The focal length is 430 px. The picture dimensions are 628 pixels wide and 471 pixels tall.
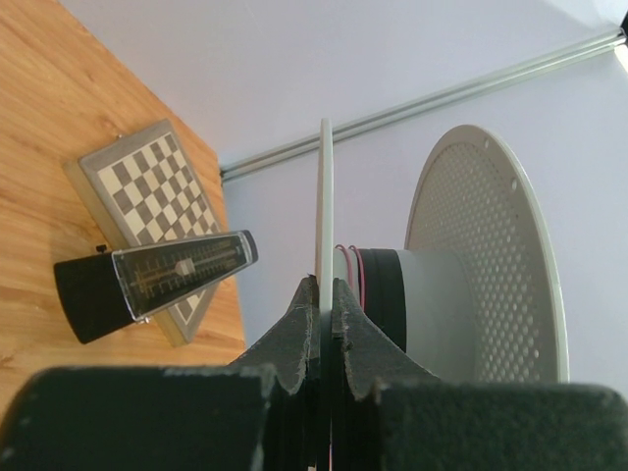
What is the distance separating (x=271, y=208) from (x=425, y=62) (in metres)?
0.47

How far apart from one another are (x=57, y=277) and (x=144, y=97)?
41.8 cm

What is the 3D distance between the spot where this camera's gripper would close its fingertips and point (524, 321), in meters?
0.07

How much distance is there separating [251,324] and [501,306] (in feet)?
2.80

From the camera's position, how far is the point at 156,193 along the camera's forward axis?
0.65m

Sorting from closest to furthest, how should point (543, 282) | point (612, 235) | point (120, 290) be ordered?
point (543, 282) → point (120, 290) → point (612, 235)

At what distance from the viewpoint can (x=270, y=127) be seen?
960 mm

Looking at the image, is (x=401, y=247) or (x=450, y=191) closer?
(x=450, y=191)

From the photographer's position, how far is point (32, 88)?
1.656 feet

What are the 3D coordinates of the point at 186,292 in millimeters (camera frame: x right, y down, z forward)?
(-135, 61, 457)

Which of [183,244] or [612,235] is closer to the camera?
[183,244]

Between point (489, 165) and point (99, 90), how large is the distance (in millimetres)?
633

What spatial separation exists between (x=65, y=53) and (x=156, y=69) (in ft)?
0.59

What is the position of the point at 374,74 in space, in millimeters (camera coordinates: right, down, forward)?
(125, -332, 870)

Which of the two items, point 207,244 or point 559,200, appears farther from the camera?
point 559,200

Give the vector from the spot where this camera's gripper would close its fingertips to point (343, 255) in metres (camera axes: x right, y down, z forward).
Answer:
(0.008, -0.010, 0.032)

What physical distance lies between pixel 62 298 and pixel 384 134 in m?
0.76

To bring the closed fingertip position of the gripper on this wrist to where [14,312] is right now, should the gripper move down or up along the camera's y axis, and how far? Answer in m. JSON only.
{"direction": "down", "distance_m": 0.052}

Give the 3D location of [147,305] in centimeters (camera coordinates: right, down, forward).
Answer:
(-17.7, 7.5, 45.8)

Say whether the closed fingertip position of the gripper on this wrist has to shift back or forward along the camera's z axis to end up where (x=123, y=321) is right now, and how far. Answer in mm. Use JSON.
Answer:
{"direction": "forward", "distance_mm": 301}

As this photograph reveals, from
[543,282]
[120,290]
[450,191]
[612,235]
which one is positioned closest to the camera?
[543,282]

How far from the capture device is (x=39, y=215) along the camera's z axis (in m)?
0.46

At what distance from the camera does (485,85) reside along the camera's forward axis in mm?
935

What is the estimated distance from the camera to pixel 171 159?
72.8cm

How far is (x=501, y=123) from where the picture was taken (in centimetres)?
91.2

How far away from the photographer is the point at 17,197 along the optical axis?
1.431 ft

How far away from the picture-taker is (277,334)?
0.10 meters
